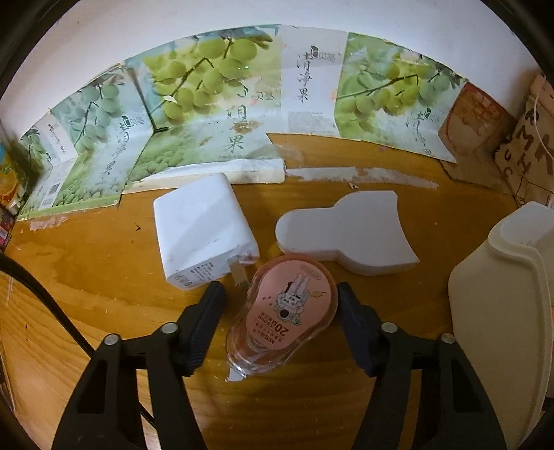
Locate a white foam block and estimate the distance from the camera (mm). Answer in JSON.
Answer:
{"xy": [346, 232], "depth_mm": 121}

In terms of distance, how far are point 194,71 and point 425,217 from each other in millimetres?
252

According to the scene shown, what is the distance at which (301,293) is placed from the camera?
0.106 metres

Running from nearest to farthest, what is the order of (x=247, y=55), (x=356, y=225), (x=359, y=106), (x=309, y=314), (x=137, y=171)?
(x=309, y=314)
(x=356, y=225)
(x=247, y=55)
(x=137, y=171)
(x=359, y=106)

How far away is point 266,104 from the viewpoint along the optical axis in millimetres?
196

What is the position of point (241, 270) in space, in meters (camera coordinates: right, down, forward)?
(-0.019, 0.021, 0.112)

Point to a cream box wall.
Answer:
(501, 311)

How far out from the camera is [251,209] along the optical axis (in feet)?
0.494

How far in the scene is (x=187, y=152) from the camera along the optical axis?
0.592 feet

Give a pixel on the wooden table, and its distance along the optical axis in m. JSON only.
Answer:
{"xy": [103, 294], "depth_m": 0.116}

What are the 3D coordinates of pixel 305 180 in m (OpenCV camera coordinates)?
(0.022, -0.041, 0.164)

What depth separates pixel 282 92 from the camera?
0.183 meters

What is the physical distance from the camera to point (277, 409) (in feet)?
0.291

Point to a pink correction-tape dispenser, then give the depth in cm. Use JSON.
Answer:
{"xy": [284, 315], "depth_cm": 10.0}

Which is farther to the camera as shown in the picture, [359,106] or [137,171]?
[359,106]

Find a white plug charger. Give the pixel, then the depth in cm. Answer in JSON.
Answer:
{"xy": [203, 230], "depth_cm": 10.9}

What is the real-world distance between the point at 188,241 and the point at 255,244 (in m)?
0.037

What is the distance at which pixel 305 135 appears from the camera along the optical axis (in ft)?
0.628

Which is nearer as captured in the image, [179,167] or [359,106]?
[179,167]

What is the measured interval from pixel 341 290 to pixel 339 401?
0.226ft

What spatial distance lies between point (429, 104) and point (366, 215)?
0.644 ft

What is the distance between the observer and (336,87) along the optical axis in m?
0.175
